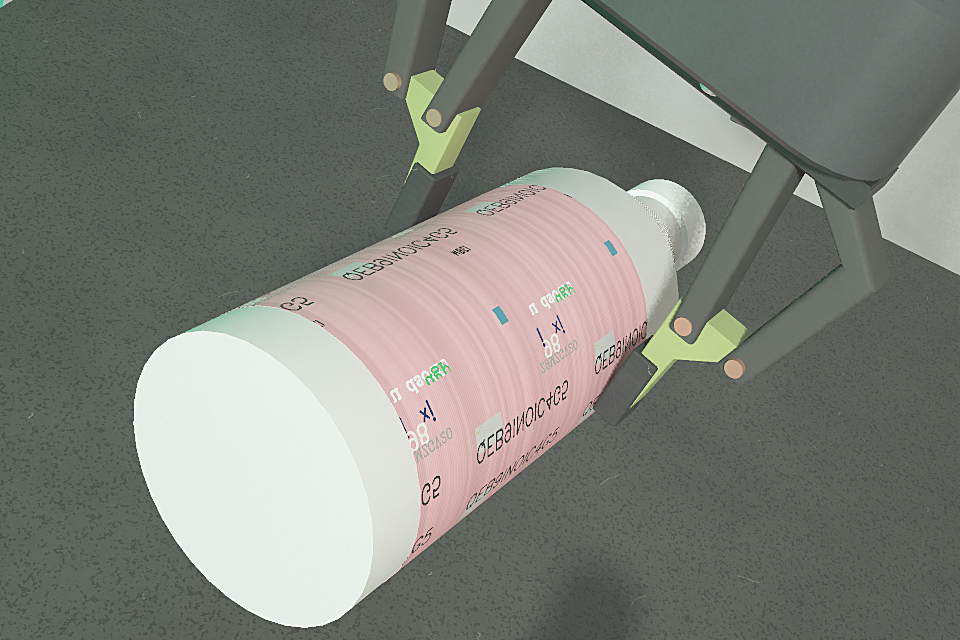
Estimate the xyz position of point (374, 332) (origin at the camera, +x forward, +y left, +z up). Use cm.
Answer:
(24.2, 2.1, -0.3)

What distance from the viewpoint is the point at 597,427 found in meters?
0.496

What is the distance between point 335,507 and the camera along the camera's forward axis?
23.1 cm

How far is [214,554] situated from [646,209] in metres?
0.151

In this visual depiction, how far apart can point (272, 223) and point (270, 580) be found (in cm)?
28.6

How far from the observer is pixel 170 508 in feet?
0.862

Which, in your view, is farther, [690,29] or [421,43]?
[421,43]

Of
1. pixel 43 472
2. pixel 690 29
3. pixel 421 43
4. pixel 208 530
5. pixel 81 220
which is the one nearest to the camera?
pixel 690 29

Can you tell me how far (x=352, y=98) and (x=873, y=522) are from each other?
32.0 cm

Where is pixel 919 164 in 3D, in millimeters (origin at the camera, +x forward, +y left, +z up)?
(2241, -822, 291)

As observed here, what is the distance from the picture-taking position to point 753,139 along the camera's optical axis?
6.840 feet

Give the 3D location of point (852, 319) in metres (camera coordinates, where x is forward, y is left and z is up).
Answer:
(0.620, -0.193, 0.000)

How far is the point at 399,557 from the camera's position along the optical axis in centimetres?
24.2

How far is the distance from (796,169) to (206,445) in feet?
0.445

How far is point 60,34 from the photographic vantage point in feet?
1.837

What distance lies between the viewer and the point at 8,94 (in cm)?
51.7

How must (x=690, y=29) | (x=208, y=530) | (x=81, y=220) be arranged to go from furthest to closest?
1. (x=81, y=220)
2. (x=208, y=530)
3. (x=690, y=29)

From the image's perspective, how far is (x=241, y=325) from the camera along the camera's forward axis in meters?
0.235

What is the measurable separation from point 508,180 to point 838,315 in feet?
1.176

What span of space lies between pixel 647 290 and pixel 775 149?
0.073 m

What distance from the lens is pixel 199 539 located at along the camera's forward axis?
0.854ft

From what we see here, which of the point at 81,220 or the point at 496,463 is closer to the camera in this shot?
the point at 496,463
